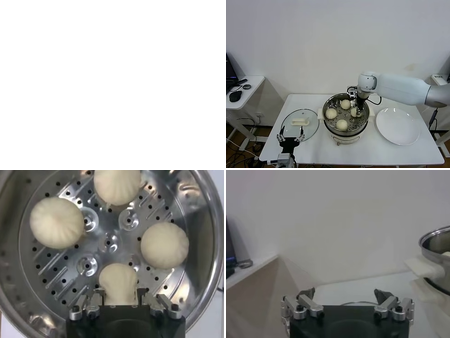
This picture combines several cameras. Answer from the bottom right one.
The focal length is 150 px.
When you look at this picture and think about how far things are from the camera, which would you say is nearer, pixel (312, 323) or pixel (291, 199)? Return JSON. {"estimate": "pixel (312, 323)"}
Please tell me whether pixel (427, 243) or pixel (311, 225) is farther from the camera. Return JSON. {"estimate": "pixel (311, 225)"}
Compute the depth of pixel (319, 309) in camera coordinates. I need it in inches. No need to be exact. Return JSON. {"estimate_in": 6}
